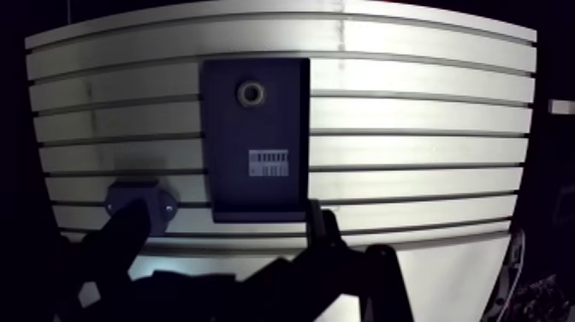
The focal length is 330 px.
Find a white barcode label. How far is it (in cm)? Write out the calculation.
Location: (268, 160)
Opposite edges: (249, 163), (288, 163)
Apparent span = 288 − 249 = 39 px
True span ≈ 5.1 cm
Depth = focal length × true span / apparent span = 330 × 5.1 / 39 = 43.2 cm
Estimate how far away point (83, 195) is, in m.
0.445
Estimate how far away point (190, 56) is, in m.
0.387
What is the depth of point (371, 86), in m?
0.402
